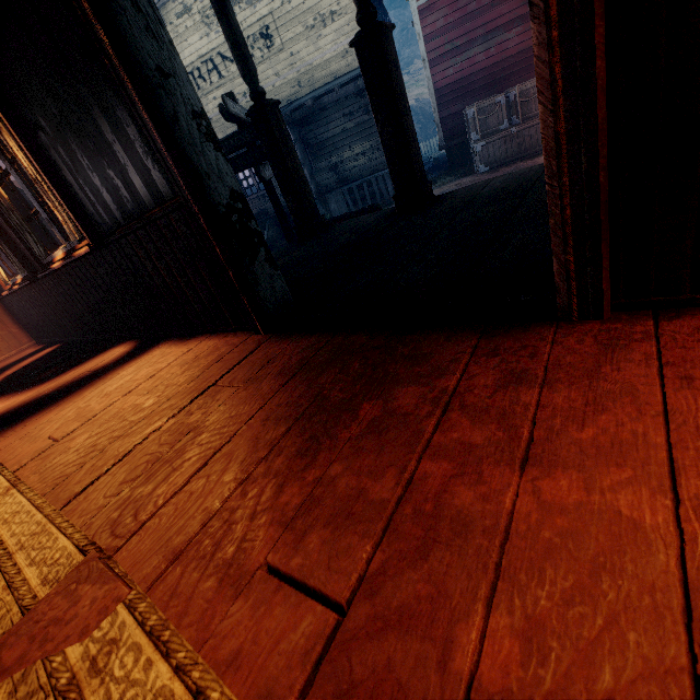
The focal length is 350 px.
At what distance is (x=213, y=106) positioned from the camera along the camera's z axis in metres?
13.5

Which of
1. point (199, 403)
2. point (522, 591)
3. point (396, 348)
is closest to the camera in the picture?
point (522, 591)

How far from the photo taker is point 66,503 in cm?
131

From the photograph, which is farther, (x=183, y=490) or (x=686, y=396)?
(x=183, y=490)

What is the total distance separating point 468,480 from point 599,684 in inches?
14.3

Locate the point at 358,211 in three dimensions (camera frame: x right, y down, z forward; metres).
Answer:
(0.15, -2.53, 6.40)

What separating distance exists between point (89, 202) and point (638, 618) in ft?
11.0

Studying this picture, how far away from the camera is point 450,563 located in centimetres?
66

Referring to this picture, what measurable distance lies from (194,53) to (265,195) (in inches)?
204

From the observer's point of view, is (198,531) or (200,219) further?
(200,219)

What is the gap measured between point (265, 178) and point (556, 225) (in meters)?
6.25

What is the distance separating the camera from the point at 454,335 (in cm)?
134

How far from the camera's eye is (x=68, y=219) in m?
2.68

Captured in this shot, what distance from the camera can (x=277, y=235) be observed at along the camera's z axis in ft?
43.7

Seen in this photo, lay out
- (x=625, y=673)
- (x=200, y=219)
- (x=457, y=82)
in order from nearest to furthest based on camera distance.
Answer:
(x=625, y=673) → (x=200, y=219) → (x=457, y=82)

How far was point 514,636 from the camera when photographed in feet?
1.76

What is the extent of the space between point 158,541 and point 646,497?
1.15 metres

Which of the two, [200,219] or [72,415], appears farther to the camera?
[72,415]

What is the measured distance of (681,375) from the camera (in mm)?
825

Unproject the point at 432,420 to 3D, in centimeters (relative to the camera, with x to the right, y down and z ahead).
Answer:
(23, 20, 99)

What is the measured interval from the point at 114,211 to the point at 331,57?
13.2 meters

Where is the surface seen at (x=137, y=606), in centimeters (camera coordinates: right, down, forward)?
(-48, 58, 79)

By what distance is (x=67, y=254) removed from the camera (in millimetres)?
3002
